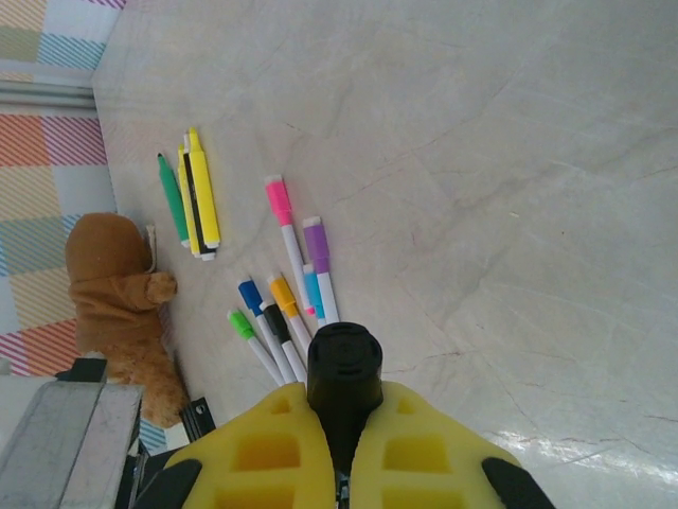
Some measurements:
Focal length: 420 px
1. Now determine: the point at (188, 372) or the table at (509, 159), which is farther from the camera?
As for the point at (188, 372) and the table at (509, 159), the farther away is the point at (188, 372).
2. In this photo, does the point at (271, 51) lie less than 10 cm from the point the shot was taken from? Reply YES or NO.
NO
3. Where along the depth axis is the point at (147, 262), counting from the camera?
From the lens, the point at (147, 262) is about 59.2 cm away.
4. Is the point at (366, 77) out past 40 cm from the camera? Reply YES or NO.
NO
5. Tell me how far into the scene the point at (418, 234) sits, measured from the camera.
From the viewpoint of this photo, the point at (418, 234) is 24.2 cm away.
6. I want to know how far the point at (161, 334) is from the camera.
The range from the camera to the point at (161, 334) is 57.7 cm.
